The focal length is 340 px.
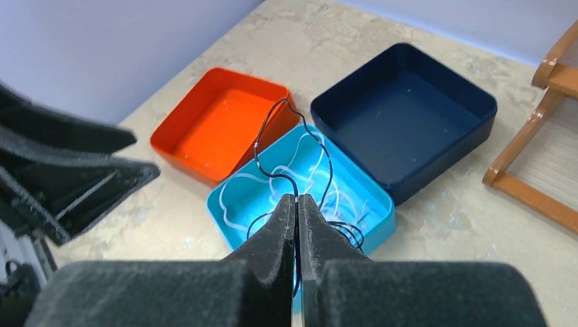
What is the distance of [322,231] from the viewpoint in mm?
99

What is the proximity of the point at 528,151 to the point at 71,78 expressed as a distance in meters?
0.761

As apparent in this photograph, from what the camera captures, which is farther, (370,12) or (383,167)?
(370,12)

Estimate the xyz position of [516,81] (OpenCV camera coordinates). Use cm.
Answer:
(32.7, -11.8, 47.7)

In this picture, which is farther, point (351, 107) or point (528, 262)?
point (351, 107)

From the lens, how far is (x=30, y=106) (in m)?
0.266

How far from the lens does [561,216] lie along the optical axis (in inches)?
13.71

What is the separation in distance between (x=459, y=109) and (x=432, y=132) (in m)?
0.053

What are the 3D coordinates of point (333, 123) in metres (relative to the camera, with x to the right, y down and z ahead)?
(0.070, -0.062, 0.533)

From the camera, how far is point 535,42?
18.27 inches

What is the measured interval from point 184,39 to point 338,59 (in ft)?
1.183

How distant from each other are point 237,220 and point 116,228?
21.6cm

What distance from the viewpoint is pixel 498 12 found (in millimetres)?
474

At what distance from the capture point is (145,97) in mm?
763

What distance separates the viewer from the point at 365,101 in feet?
1.764

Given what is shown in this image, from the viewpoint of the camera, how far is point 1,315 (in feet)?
1.504

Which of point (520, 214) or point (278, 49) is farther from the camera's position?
point (278, 49)
